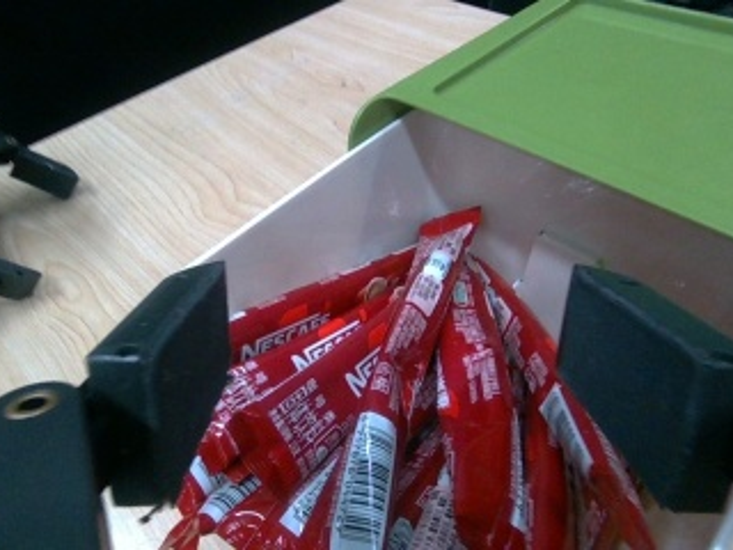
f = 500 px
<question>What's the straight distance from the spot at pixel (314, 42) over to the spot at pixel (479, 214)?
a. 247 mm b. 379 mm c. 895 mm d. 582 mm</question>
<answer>b.</answer>
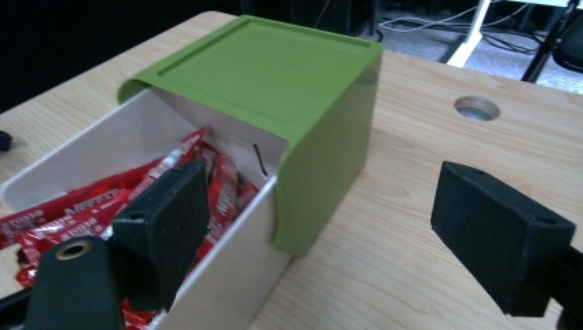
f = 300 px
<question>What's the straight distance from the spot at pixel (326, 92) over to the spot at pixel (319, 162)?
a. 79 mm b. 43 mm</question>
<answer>b.</answer>
